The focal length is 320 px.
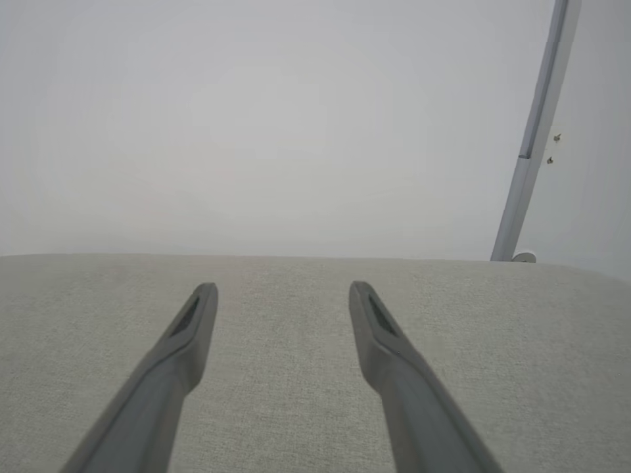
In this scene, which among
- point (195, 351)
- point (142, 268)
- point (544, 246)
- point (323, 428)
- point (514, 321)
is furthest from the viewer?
point (544, 246)

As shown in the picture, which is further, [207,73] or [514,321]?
[207,73]

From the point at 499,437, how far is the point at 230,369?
21.4 centimetres

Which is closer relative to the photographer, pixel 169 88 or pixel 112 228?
pixel 169 88

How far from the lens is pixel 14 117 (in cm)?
53.1

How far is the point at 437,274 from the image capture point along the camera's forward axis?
1.405 ft

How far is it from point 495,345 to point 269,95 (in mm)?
447

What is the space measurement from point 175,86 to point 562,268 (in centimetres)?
62.9

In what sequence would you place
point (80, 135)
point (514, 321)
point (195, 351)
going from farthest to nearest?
point (80, 135) → point (514, 321) → point (195, 351)

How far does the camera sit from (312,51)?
48.1 centimetres

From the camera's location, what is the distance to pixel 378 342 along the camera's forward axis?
8.4 cm

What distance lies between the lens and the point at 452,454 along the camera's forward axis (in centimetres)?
6.0

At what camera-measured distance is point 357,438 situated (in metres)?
0.24

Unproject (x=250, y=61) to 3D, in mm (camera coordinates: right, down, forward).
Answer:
(-100, -269, 487)

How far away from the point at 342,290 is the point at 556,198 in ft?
1.60

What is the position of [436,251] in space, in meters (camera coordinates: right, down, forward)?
(0.221, 0.027, 0.628)

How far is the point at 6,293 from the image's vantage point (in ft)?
1.30

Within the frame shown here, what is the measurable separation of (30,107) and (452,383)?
76.3 centimetres

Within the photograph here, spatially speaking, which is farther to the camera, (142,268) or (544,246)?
(544,246)

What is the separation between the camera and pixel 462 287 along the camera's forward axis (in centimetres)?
40.4

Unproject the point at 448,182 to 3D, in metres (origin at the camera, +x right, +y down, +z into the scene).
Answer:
(0.220, -0.090, 0.570)

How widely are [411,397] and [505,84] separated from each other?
0.56 metres

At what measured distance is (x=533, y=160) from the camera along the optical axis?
59.8cm
